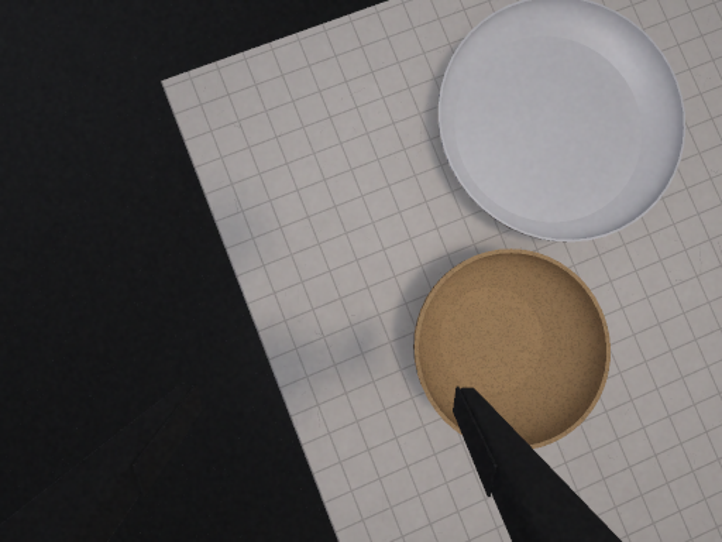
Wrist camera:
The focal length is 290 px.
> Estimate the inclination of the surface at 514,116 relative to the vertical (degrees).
90°
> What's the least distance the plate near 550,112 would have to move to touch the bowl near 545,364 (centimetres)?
1.8 centimeters
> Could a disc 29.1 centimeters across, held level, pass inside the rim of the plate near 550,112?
No
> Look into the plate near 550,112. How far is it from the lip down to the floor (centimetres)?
1.6 centimeters
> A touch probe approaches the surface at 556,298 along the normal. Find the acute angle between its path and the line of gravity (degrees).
46°
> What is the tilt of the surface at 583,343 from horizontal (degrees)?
58°
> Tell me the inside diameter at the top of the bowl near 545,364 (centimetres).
12.8 centimeters
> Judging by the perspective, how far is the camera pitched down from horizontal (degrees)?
87°
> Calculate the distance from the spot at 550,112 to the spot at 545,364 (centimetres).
20.2 centimeters
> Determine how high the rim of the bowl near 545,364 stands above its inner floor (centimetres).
3.1 centimeters
